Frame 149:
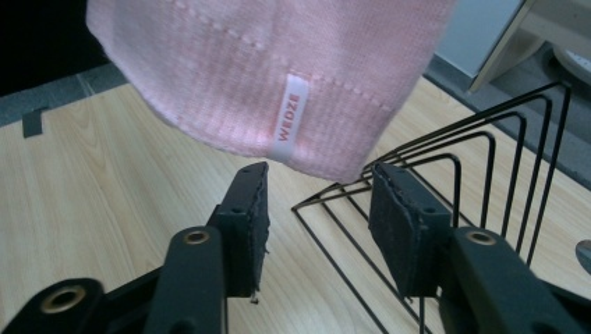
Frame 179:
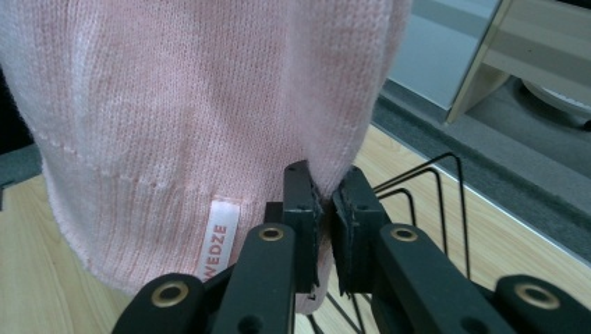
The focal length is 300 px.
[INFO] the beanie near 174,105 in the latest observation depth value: 12 centimetres
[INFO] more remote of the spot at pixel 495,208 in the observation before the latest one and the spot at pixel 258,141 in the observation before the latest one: the spot at pixel 495,208 in the observation before the latest one
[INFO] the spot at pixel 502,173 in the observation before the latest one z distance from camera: 38 centimetres
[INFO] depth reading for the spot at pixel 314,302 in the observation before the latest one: 28 centimetres
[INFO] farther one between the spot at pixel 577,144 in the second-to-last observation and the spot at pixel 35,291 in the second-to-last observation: the spot at pixel 577,144 in the second-to-last observation
